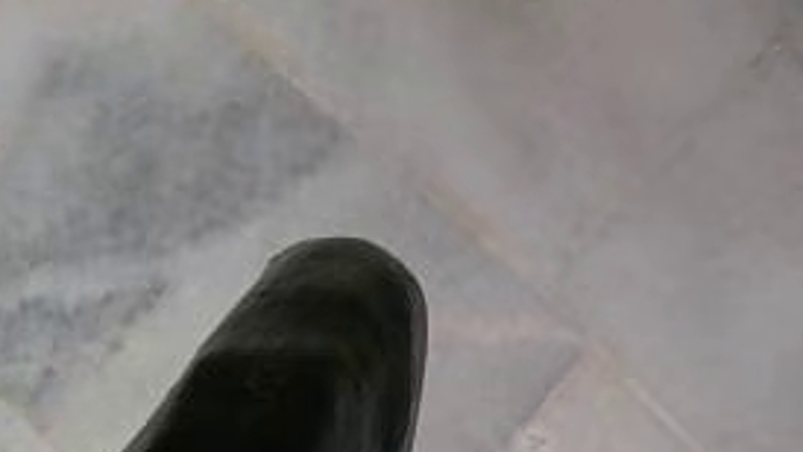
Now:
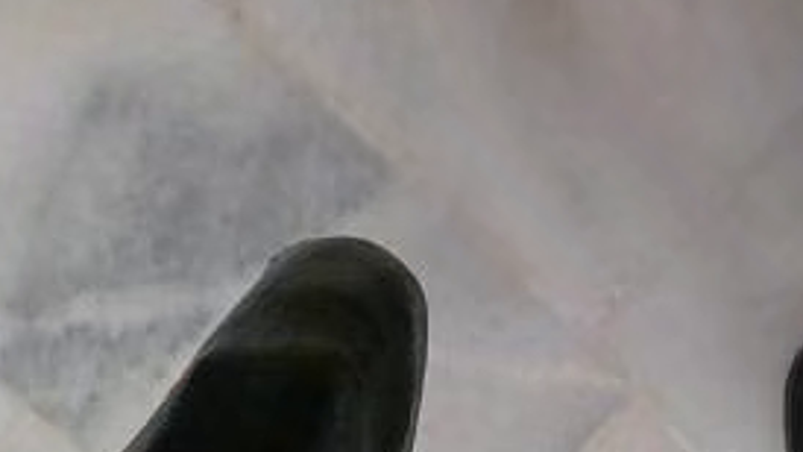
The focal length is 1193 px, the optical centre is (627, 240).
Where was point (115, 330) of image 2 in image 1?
[70, 303]
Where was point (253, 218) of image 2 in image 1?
[208, 186]
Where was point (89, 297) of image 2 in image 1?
[44, 271]
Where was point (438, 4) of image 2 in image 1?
out of view
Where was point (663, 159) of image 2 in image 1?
[614, 112]
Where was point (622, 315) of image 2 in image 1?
[578, 268]
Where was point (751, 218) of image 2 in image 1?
[703, 167]
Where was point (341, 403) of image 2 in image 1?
on the gripper
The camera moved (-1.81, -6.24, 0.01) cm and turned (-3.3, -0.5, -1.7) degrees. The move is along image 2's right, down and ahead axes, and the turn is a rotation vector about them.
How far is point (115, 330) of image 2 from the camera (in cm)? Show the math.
In image 1: (70, 303)
Lens distortion: small
Without the rotation = (70, 303) rotated by (3.3, 0.5, 1.7) degrees = (83, 218)
Disparity in y = 218 − 330 = -112 px
Pixels from centre = 218 − 240 = -22 px
Depth = (focal length × move down − pixels from centre × move ahead) ÷ disparity = (1193 × (-6.24) − (-22) × 0.01) ÷ (-112) = (-7444.32 − (-0.22)) ÷ (-112) = -7444.1 ÷ (-112) = 66.5 cm
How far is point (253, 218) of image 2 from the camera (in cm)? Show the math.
In image 1: (208, 186)
Lens distortion: small
Without the rotation = (208, 186) rotated by (3.3, 0.5, 1.7) degrees = (221, 105)
Disparity in y = 105 − 218 = -113 px
Pixels from centre = 105 − 240 = -135 px
Depth = (focal length × move down − pixels from centre × move ahead) ÷ disparity = (1193 × (-6.24) − (-135) × 0.01) ÷ (-113) = (-7444.32 − (-1.35)) ÷ (-113) = -7442.97 ÷ (-113) = 65.9 cm
